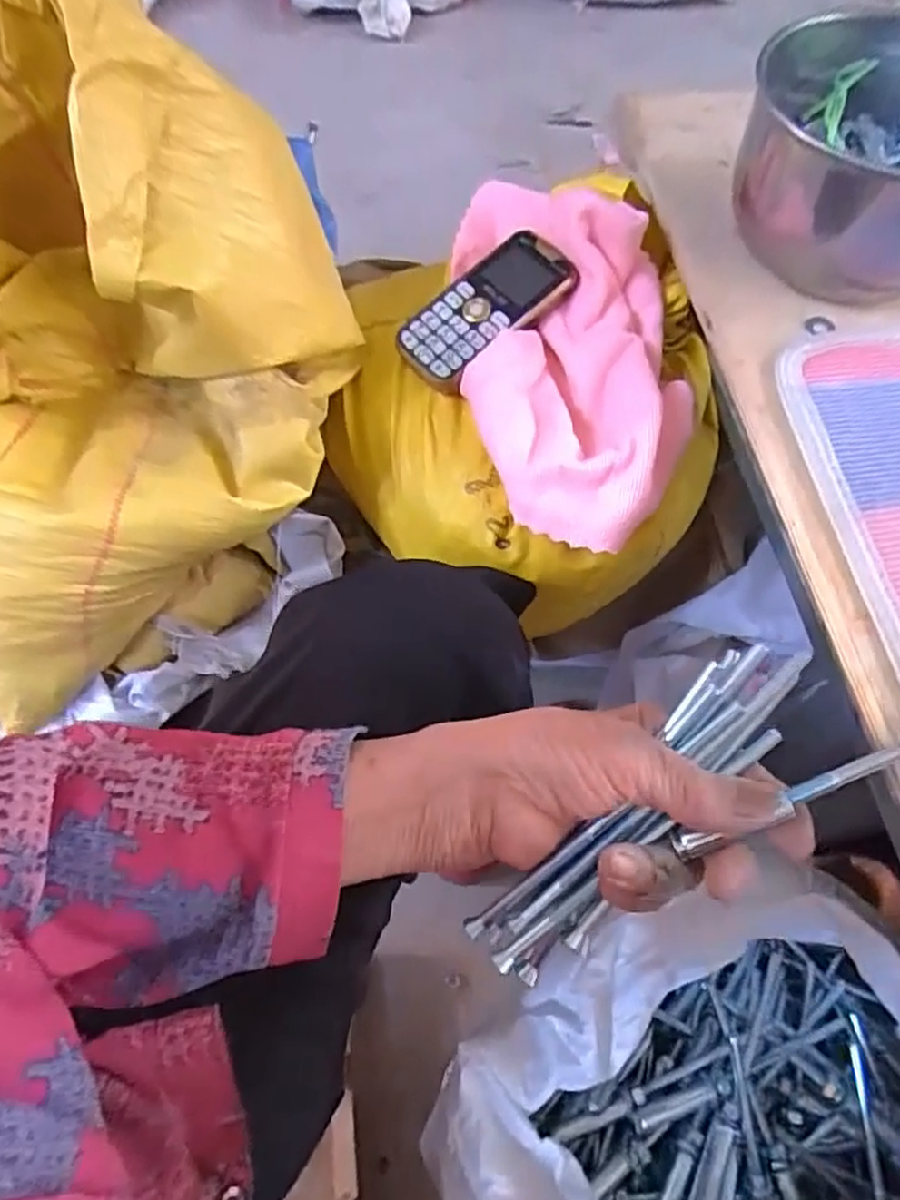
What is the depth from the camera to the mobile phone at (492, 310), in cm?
47.9
